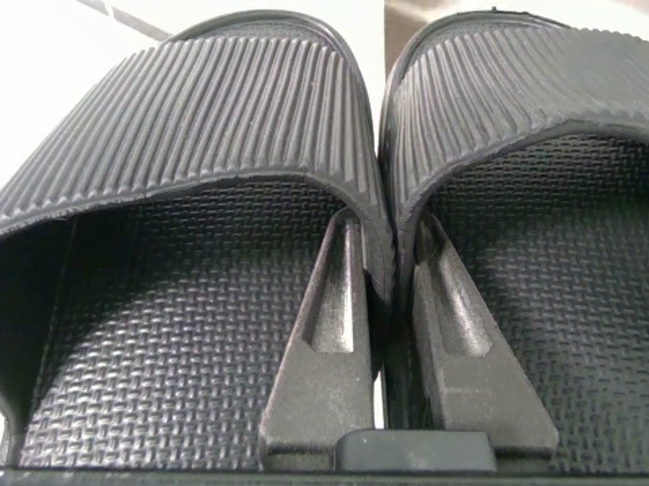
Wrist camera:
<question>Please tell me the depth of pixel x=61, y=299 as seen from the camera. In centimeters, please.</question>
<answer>About 14.8 cm.</answer>
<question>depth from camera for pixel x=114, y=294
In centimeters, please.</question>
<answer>The depth is 15.6 cm.</answer>
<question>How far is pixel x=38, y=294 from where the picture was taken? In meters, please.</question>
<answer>0.143 m.</answer>
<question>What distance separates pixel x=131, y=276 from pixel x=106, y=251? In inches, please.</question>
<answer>About 0.6 in.</answer>
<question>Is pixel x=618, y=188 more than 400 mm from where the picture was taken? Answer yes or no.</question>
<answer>No</answer>
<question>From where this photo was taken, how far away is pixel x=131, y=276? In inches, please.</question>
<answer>I'd estimate 6.3 in.</answer>
